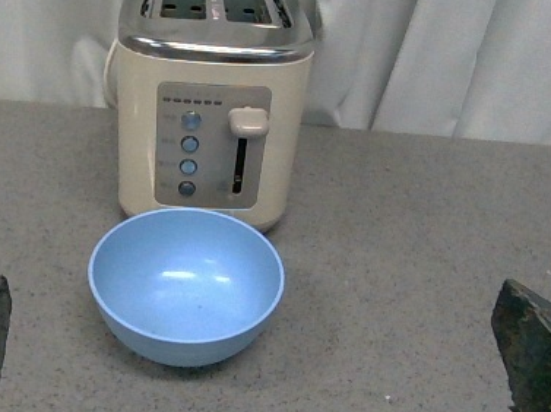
distance from camera to the blue bowl at (184, 279) (metres): 0.46
left or right the blue bowl at (184, 279): left
